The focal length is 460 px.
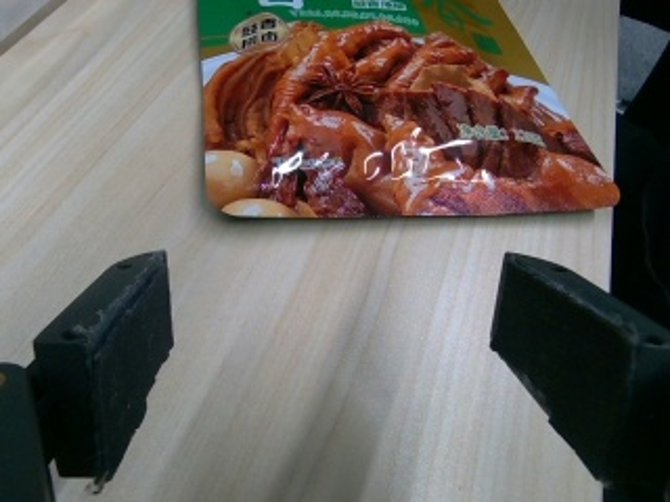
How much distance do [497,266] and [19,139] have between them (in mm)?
178

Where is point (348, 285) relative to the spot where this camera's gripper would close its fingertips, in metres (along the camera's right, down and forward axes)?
(0.005, 0.004, 0.039)

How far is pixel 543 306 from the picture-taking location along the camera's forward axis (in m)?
0.085

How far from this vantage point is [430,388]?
142 millimetres

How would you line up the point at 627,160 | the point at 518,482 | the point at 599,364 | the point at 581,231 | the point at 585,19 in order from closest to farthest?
the point at 599,364 < the point at 518,482 < the point at 581,231 < the point at 585,19 < the point at 627,160

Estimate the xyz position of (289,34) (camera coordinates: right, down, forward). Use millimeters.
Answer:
(-19, -92, 191)

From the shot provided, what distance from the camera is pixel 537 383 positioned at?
87 mm

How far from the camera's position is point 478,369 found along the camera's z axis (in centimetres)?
14.9

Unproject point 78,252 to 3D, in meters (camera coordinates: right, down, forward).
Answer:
(-0.081, 0.000, 0.136)

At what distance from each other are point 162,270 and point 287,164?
0.082 m

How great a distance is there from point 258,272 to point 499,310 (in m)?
0.078

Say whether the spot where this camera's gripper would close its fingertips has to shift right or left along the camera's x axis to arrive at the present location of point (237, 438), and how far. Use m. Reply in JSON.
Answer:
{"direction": "left", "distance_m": 0.026}

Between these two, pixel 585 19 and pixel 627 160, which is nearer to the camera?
pixel 585 19

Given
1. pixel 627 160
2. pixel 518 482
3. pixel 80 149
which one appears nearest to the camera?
pixel 518 482

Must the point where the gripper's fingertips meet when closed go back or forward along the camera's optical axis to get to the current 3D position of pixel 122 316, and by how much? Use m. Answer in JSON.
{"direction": "back", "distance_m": 0.043}

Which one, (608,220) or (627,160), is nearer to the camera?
(608,220)

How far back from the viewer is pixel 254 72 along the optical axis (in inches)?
7.02

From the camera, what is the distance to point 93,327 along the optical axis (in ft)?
0.210

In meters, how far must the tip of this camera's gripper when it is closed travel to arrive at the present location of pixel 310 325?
0.034

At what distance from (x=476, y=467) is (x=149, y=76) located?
18.3 cm

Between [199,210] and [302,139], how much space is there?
4.5 centimetres

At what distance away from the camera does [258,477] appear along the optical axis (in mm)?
118

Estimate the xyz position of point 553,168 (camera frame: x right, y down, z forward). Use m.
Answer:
(0.088, -0.034, 0.192)

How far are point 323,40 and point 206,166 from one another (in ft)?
0.268

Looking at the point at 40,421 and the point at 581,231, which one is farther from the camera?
the point at 581,231

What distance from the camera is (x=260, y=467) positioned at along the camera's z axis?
11.9 cm

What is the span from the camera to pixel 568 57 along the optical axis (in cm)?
25.2
